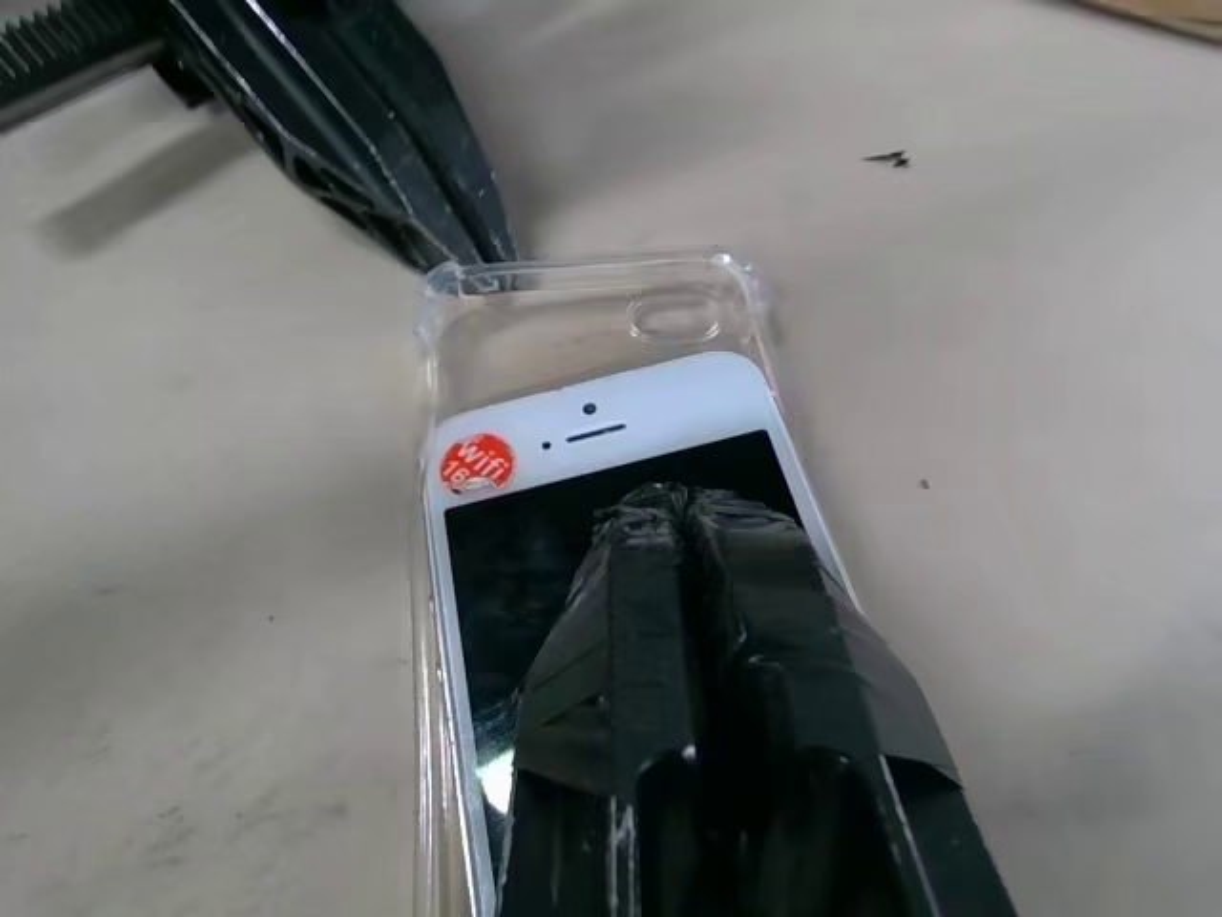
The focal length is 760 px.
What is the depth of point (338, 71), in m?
0.12
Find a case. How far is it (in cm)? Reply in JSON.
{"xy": [506, 333], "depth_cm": 12.9}
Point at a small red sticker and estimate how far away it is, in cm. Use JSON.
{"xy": [482, 459], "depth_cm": 11.4}
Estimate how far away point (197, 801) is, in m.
0.10
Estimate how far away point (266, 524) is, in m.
0.12
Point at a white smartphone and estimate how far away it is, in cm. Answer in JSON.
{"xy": [524, 469], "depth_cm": 11.4}
